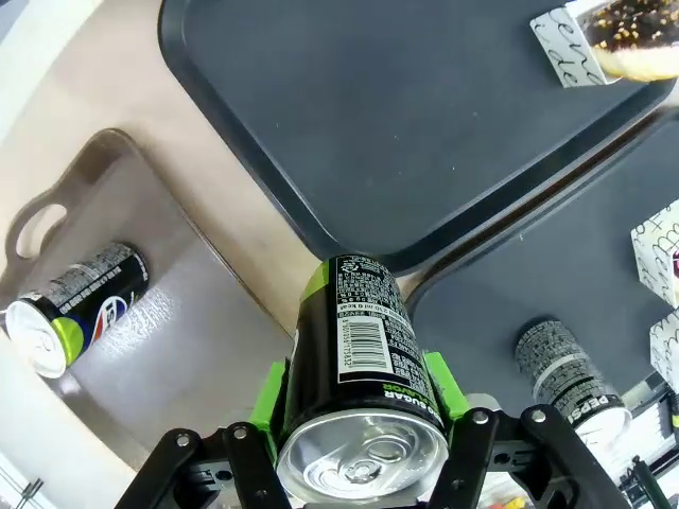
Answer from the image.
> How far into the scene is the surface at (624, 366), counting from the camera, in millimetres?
293 millimetres, roughly.
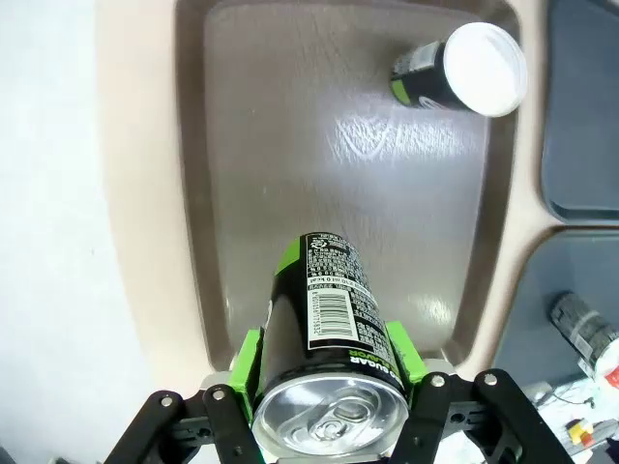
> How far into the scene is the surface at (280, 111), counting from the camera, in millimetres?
273 millimetres, roughly.
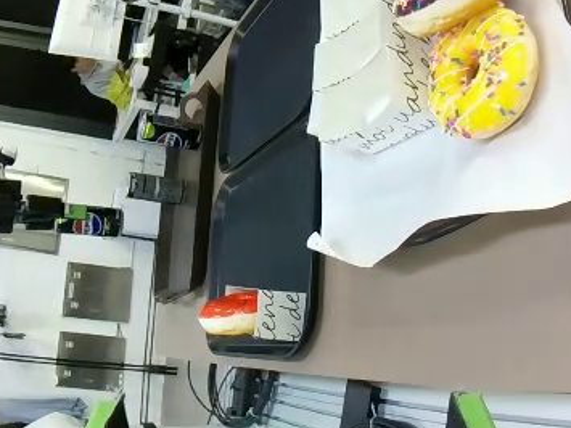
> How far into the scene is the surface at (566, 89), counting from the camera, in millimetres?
301 millimetres, roughly.
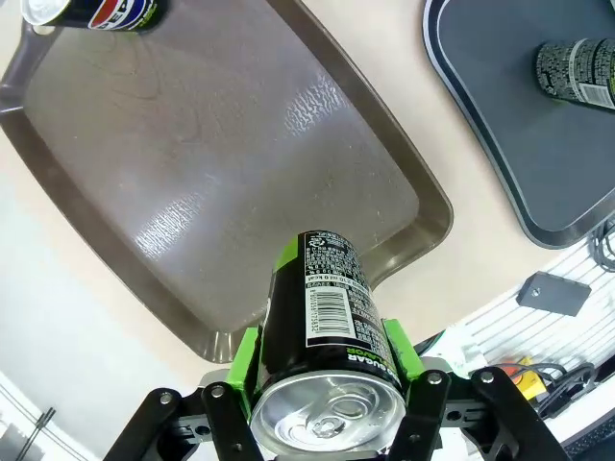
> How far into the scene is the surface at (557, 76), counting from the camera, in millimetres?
184 millimetres, roughly.
